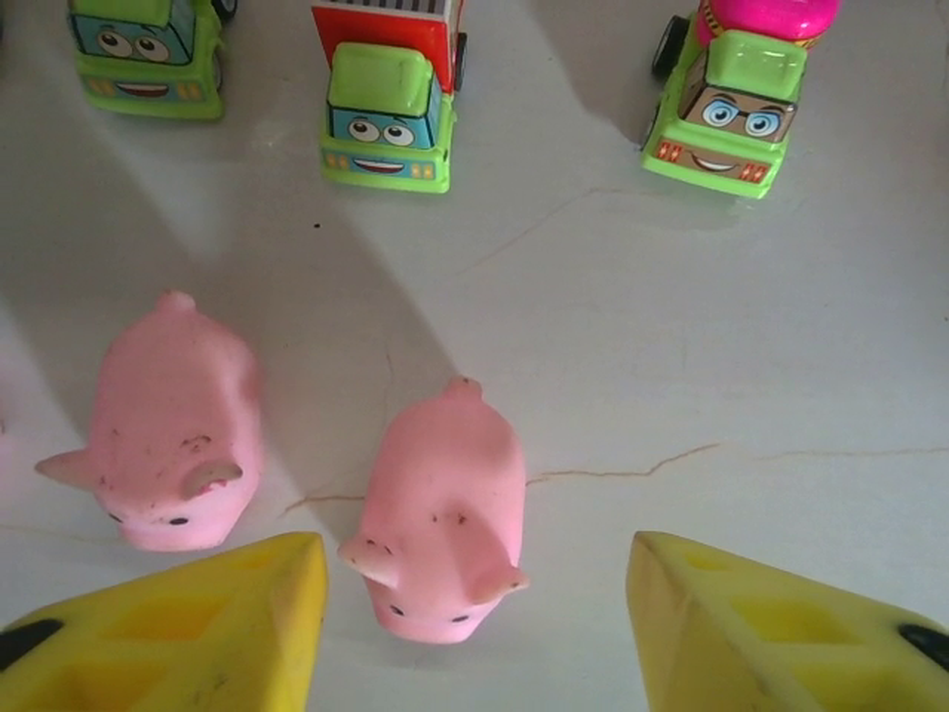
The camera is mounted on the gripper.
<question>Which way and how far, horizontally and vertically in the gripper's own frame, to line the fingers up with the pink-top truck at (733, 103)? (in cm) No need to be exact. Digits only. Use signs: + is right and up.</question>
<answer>(+5, +7)</answer>
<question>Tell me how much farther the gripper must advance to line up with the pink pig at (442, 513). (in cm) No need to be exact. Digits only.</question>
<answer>1</answer>
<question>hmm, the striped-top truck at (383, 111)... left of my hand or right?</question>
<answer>left</answer>
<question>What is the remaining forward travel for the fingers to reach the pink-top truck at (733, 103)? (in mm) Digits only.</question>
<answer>60</answer>
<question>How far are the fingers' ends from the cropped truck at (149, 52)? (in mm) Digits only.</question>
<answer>124</answer>
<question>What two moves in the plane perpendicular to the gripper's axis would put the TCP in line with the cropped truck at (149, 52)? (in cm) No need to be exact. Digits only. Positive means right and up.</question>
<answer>(-7, +7)</answer>
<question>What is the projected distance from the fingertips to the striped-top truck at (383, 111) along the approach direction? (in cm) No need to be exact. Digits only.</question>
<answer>6</answer>
